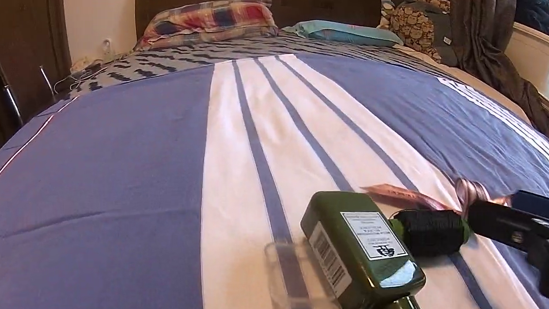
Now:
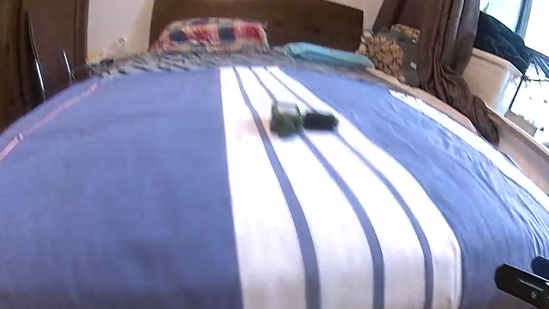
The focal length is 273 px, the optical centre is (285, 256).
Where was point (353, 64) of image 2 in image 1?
[380, 42]
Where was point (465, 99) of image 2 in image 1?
[514, 84]
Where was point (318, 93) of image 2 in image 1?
[369, 100]
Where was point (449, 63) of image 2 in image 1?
[490, 40]
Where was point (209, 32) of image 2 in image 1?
[202, 18]
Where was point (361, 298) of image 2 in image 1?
out of view
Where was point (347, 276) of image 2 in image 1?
out of view
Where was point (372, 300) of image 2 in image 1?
out of view
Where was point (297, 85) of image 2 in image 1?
[333, 86]
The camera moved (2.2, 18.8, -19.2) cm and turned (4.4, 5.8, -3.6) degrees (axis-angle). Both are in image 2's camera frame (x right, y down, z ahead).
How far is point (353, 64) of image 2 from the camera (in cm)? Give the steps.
Match in image 1: (380, 42)
Lens distortion: too large to triangulate
Depth ≈ 132.3 cm
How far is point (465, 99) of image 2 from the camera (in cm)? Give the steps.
Match in image 1: (514, 84)
Lens distortion: too large to triangulate
Depth ≈ 99.8 cm
